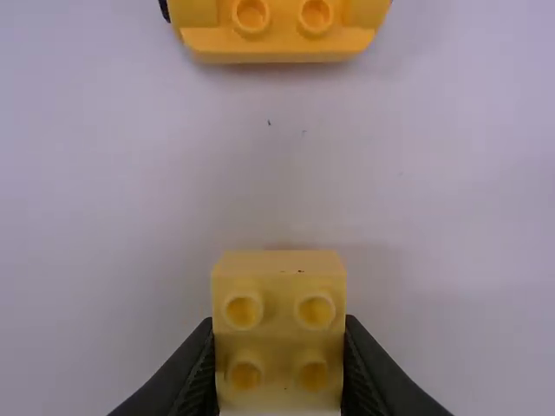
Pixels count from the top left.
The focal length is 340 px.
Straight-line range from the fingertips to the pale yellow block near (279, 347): 1.5 centimetres.
